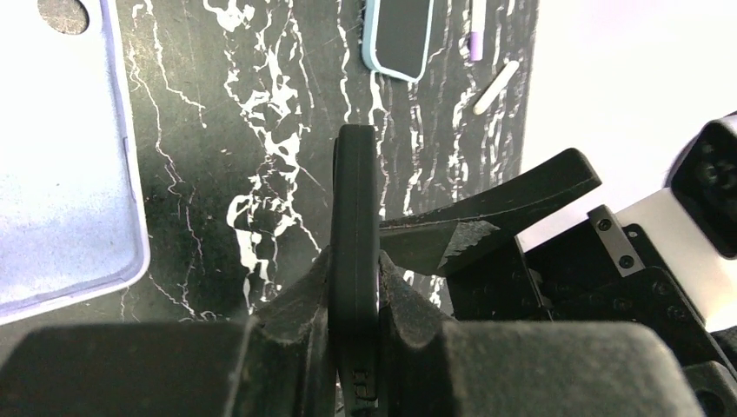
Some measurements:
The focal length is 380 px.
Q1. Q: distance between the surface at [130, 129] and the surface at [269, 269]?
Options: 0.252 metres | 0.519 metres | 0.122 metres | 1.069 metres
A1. 0.122 metres

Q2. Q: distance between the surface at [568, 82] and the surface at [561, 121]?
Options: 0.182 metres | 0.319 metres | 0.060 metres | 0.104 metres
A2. 0.060 metres

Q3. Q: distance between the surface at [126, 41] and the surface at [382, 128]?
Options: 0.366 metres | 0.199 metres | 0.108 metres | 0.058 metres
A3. 0.199 metres

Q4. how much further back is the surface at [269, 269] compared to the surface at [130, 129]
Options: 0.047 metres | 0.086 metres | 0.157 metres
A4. 0.086 metres

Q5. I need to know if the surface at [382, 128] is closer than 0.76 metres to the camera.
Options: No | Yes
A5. Yes

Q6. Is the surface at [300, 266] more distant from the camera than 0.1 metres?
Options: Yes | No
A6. Yes

